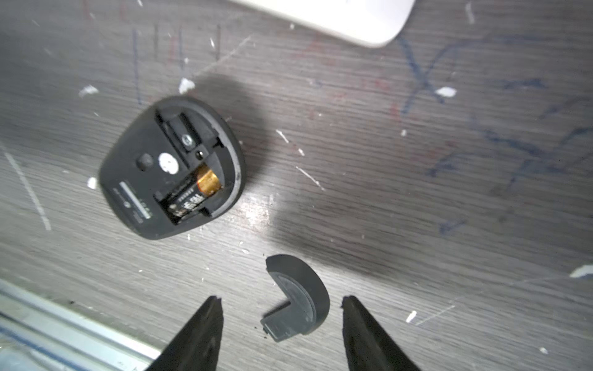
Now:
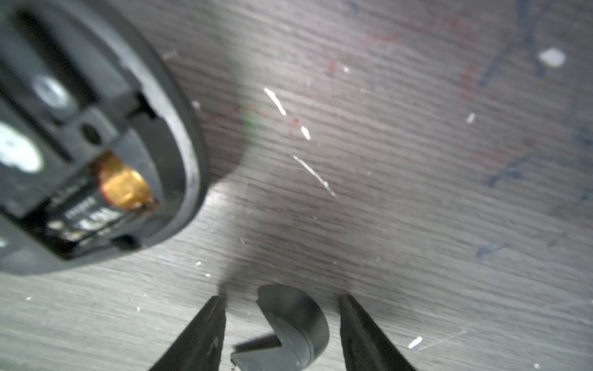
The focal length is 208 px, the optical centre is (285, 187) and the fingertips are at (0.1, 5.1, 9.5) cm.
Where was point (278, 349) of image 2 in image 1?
[289, 307]
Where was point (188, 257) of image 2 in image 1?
[235, 238]
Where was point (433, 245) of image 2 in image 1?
[402, 224]
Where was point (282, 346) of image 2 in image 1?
[291, 304]
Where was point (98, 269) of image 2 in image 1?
[182, 248]
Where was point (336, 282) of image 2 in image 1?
[335, 256]
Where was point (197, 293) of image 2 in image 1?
[239, 266]
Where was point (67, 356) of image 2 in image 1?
[155, 319]
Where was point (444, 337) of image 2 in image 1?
[436, 312]
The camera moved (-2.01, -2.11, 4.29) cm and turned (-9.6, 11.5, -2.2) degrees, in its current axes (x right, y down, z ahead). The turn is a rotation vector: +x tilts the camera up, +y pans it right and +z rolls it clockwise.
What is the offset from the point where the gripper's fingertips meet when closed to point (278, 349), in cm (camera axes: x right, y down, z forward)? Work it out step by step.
In image 1: (289, 307)
Lens distortion: small
With the camera's turn undone = (289, 307) rotated by (9.6, -11.5, 2.2) degrees = (244, 265)
Disparity in y = 265 - 349 = -84 px
Pixels from centre = 265 - 187 = 78 px
Depth = (focal length * move down - pixels from centre * move ahead) / disparity = (208 * (-2.11) - 78 * 4.29) / (-84) = (-438.88 - 334.62) / (-84) = -773.5 / (-84) = 9.2 cm
Right of the camera ≈ -0.3 cm
Down from the camera ≈ 6.7 cm
From the fingertips = (right, down, depth) - fingertips = (-0.3, 6.7, 9.2) - (0.1, 5.1, 9.5) = (-0.4, 1.6, -0.3) cm
Is that point where the fingertips would close? maybe
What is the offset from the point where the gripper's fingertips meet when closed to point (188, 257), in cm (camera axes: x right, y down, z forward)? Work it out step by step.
In image 1: (235, 238)
Lens distortion: small
With the camera's turn undone = (235, 238) rotated by (9.6, -11.5, 2.2) degrees = (189, 202)
Disparity in y = 202 - 257 = -55 px
Pixels from centre = 202 - 187 = 15 px
Depth = (focal length * move down - pixels from centre * move ahead) / disparity = (208 * (-2.11) - 15 * 4.29) / (-55) = (-438.88 - 64.35) / (-55) = -503.23 / (-55) = 9.1 cm
Right of the camera ≈ -4.3 cm
Down from the camera ≈ 2.9 cm
From the fingertips = (right, down, depth) - fingertips = (-4.3, 2.9, 9.1) - (0.1, 5.1, 9.5) = (-4.4, -2.2, -0.4) cm
Is that point where the fingertips would close? no
